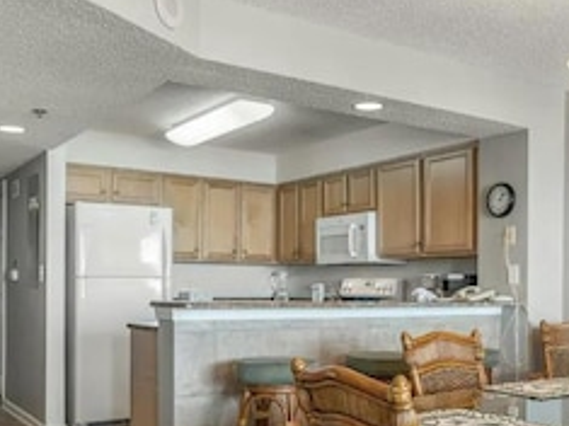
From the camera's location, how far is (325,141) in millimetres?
6168

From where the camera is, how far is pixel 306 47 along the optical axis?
3488mm

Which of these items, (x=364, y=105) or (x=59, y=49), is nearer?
(x=59, y=49)

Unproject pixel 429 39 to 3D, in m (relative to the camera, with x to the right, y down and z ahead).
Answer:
(0.75, -0.87, 3.70)

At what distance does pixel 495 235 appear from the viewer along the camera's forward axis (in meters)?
4.41

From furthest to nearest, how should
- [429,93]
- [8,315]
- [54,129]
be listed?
1. [8,315]
2. [54,129]
3. [429,93]

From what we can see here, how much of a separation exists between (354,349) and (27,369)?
10.1 ft

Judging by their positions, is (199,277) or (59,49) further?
(199,277)

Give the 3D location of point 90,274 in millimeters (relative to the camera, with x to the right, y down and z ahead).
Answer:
(-1392, 473, 5327)

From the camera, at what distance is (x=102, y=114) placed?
4.33 metres

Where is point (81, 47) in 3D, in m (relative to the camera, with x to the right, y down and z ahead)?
(-0.82, -0.66, 3.10)

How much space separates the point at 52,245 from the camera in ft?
17.2

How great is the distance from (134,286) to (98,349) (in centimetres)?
54

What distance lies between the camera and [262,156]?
6.88 m

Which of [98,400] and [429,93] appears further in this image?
[98,400]

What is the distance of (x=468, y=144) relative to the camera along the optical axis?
15.5 feet

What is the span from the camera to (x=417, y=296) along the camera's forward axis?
4412 millimetres

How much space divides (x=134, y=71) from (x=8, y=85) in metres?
0.71

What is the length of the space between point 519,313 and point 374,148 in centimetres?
193

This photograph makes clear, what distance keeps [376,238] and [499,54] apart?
1920 mm

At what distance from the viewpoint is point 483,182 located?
181 inches

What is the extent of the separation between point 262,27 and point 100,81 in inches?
33.1

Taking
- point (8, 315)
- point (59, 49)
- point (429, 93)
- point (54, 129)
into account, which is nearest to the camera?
point (59, 49)
